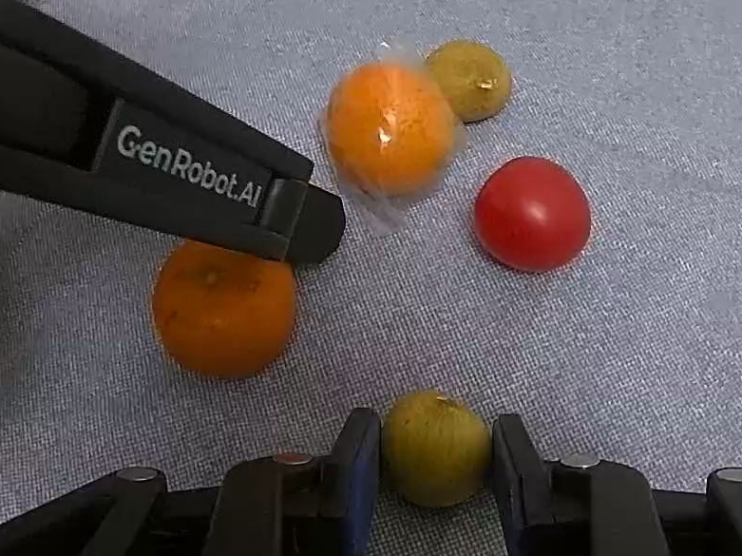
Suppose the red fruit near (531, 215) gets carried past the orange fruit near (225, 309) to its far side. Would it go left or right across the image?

Left.

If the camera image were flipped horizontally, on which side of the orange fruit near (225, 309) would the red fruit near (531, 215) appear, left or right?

Left.

